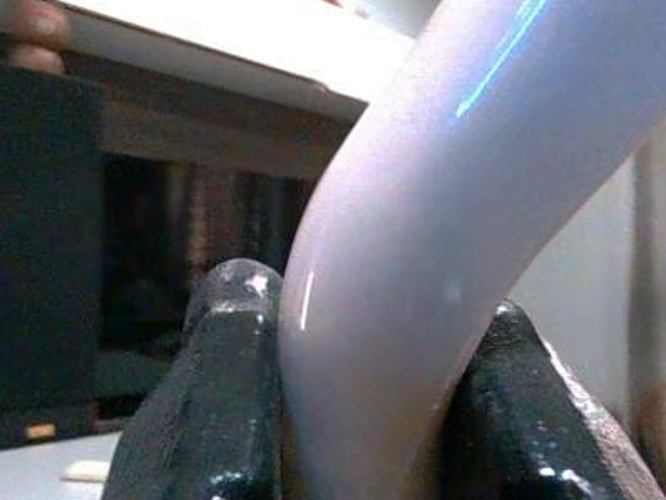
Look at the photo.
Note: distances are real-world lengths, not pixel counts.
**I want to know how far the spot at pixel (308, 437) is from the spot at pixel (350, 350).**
roughly 11 mm

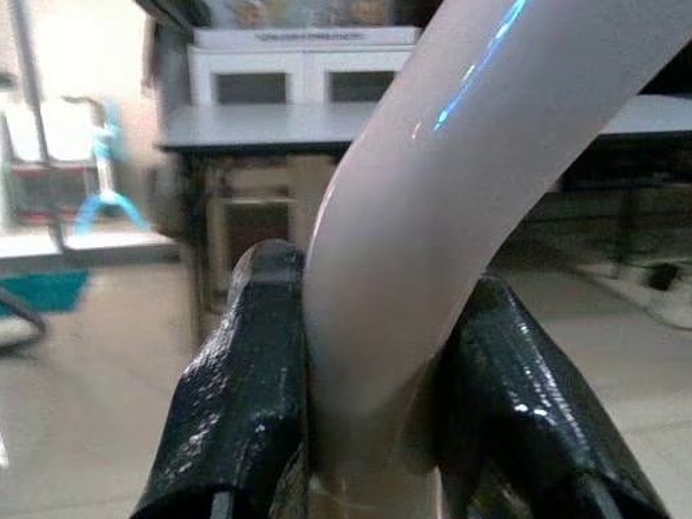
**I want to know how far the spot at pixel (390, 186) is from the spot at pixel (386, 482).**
roughly 40 mm

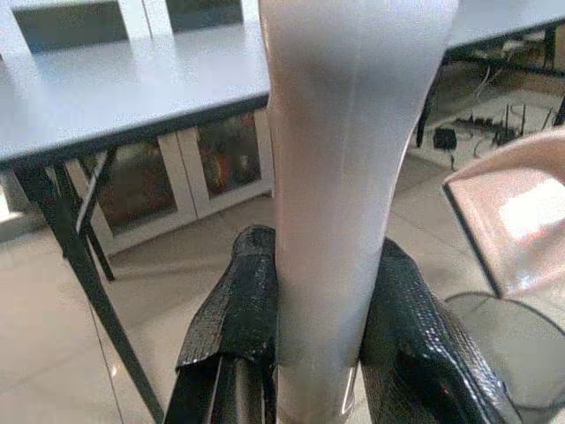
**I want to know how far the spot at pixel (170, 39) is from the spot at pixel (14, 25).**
roughly 341 mm

